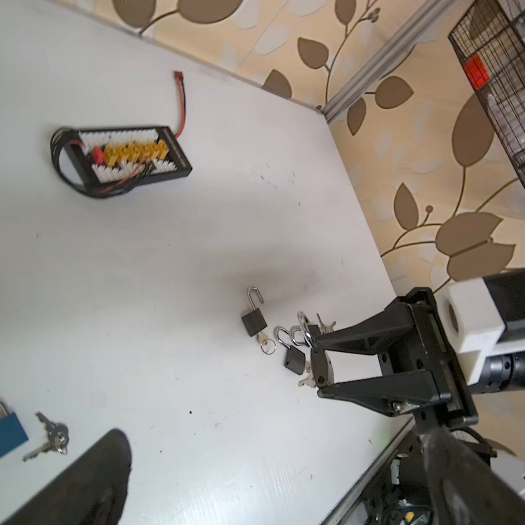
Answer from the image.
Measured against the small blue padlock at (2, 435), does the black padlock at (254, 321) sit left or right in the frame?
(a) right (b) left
a
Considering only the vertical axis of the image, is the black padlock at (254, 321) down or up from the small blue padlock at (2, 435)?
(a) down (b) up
b
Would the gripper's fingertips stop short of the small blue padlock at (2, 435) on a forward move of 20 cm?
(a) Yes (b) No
b
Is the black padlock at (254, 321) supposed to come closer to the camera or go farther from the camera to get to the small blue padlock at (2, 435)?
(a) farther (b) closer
b
